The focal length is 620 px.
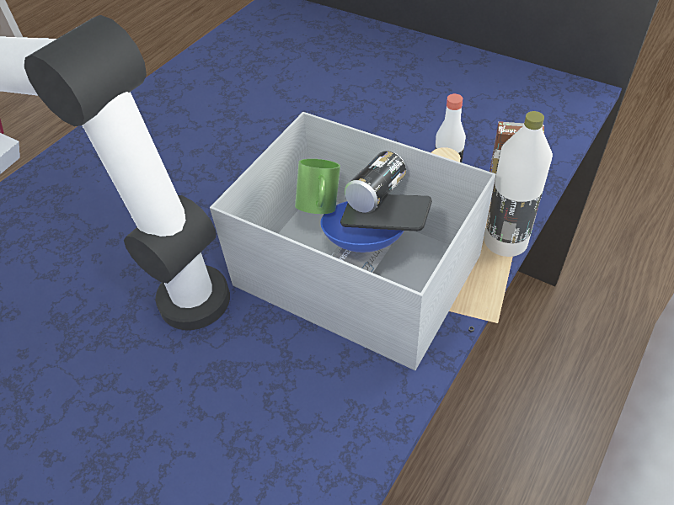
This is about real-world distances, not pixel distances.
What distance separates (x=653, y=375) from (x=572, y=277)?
702mm

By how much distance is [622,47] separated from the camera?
4.948 ft

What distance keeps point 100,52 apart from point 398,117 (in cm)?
88.0

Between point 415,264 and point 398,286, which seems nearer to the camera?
point 398,286

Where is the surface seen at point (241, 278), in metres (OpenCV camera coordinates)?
(-0.184, 0.049, 1.182)

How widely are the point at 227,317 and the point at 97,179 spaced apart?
0.540 meters

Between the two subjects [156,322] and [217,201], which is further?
[156,322]

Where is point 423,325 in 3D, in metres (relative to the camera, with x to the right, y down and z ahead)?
(0.140, 0.118, 0.997)

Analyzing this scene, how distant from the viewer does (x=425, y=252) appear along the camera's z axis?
125.0 centimetres

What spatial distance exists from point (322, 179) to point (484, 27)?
0.896 m

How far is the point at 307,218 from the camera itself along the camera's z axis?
132.9 cm

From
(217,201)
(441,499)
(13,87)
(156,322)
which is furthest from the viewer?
(441,499)

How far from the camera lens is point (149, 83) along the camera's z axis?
5.582ft

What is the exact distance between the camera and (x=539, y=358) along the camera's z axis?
6.631ft

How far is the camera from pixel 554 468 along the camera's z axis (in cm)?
178.5

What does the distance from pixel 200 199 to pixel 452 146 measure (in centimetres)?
57.0

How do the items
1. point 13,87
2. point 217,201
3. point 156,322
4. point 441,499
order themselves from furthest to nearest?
point 441,499
point 156,322
point 217,201
point 13,87

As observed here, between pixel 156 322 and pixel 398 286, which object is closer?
pixel 398 286

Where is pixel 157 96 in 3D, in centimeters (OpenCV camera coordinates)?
(-48.3, -42.1, 166.0)

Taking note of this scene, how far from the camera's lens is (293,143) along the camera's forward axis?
1.224 meters

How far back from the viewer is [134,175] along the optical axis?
919 millimetres

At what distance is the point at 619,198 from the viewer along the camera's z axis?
97.34 inches

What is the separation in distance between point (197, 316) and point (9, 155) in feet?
1.867
